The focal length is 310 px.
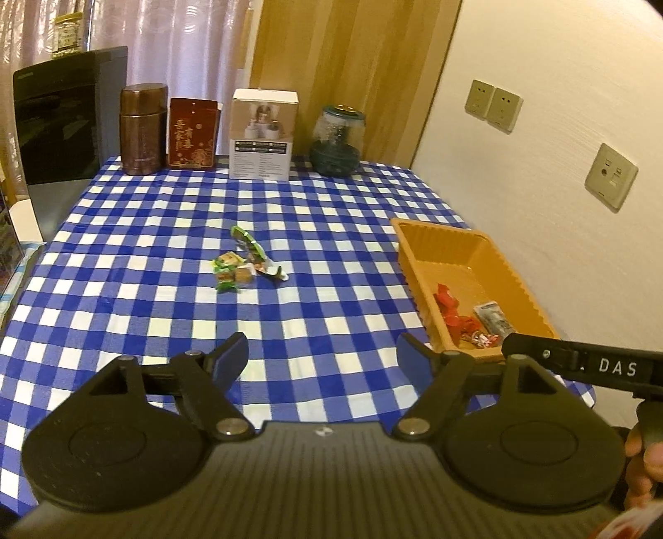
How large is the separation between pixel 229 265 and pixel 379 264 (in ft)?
0.781

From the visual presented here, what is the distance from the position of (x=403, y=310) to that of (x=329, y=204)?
287 millimetres

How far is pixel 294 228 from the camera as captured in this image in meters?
0.539

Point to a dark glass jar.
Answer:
(337, 141)

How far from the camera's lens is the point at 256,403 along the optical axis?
286mm

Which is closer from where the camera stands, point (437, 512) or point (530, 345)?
point (437, 512)

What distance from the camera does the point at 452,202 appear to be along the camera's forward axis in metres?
0.742

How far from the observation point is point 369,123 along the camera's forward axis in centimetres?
77.8

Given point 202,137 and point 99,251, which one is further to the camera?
point 202,137

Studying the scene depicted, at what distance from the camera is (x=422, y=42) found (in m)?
0.639

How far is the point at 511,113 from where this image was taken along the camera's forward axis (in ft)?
1.697

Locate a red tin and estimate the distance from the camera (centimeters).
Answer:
(192, 134), 58.4 centimeters

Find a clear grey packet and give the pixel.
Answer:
[493, 317]

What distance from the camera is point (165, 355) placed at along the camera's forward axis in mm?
300

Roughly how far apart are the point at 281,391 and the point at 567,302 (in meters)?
0.508

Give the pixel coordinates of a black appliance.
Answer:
(62, 124)

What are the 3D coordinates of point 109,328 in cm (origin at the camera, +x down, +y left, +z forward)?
(7.9, 25.4, 30.2)

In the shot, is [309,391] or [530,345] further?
[309,391]

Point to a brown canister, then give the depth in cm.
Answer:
(141, 128), 52.4 cm

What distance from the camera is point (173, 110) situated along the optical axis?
0.537 m

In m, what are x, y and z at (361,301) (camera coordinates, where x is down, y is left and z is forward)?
(0.055, -0.055, 0.431)

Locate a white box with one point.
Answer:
(263, 134)

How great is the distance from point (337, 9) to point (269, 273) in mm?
633
